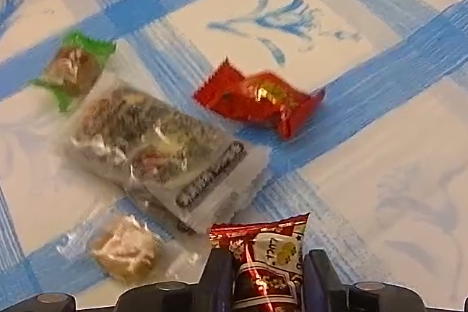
- After a top-bottom mirror of this image, would the grey nut packet near (162, 154) sit in the right or left half?
- left
- Relative to the green-wrapped candy near (74, 70), does the dark red snack packet near (266, 297) belong to the background or the foreground of the shot?
- the foreground
- A gripper sweeps horizontally across the image from the left edge to the right edge. Which does it pass first, the green-wrapped candy near (74, 70) or the grey nut packet near (162, 154)?
- the green-wrapped candy
